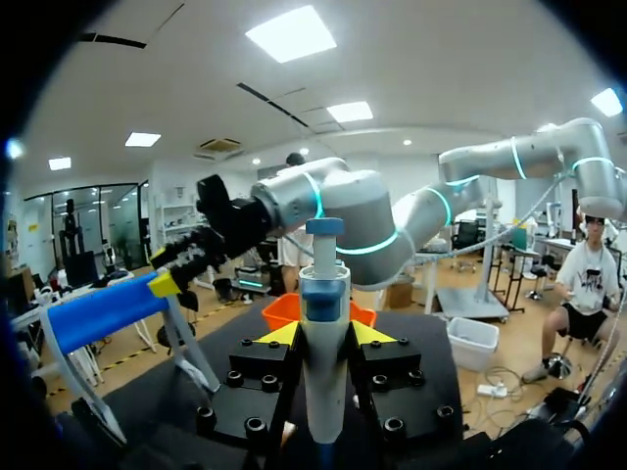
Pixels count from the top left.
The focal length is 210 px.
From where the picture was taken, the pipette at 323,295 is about 9 cm away.
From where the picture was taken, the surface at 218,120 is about 249 cm away.
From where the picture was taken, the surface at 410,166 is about 464 cm away.
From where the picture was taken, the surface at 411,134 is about 328 cm away.
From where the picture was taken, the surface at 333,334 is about 9 cm away.
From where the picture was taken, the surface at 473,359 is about 99 cm away.
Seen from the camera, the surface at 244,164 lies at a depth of 515 cm.
